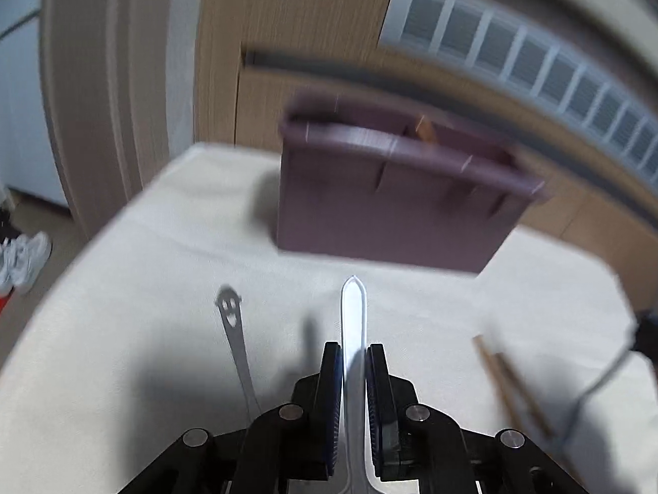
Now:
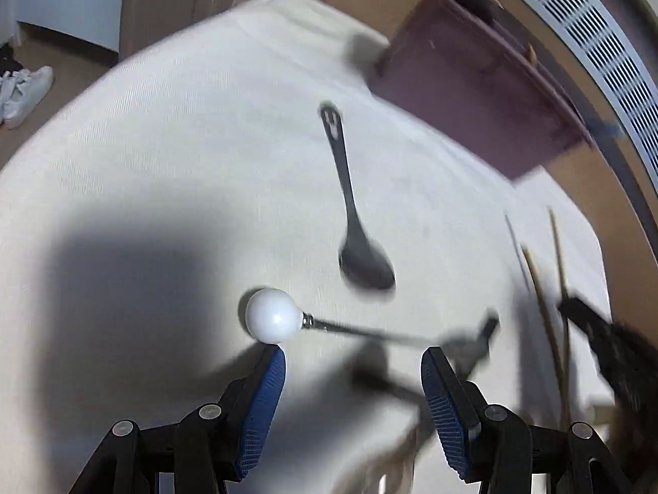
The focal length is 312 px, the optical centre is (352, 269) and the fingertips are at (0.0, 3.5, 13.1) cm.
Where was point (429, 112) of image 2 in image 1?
[344, 246]
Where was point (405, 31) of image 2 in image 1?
[282, 171]
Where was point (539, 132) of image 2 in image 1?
[478, 212]
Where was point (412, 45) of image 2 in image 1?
[287, 188]
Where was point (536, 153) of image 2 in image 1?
[491, 229]
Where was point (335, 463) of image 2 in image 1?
out of view
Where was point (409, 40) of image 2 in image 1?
[284, 183]
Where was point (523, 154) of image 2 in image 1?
[475, 239]
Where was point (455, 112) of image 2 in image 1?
[368, 237]
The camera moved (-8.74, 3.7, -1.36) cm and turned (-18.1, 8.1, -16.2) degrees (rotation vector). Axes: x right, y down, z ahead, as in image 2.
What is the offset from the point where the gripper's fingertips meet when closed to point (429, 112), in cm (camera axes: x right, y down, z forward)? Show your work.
In image 1: (344, 246)
Lens distortion: too large to triangulate
Depth ≈ 22.9 cm
Right of the camera ≈ 6.4 cm
Down from the camera ≈ -12.9 cm
Offset = (right, down, depth) - fingertips = (6.4, -12.9, 22.9) - (0.0, 3.5, 13.1) = (6.4, -16.4, 9.8) cm
Is that point where the fingertips would close? no
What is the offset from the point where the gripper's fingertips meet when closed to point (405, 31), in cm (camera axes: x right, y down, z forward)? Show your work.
In image 1: (282, 171)
Lens distortion: too large to triangulate
Depth ≈ 19.0 cm
Right of the camera ≈ 4.2 cm
Down from the camera ≈ -18.7 cm
Offset = (right, down, depth) - fingertips = (4.2, -18.7, 19.0) - (0.0, 3.5, 13.1) = (4.2, -22.2, 5.9) cm
Is that point where the fingertips would close? no
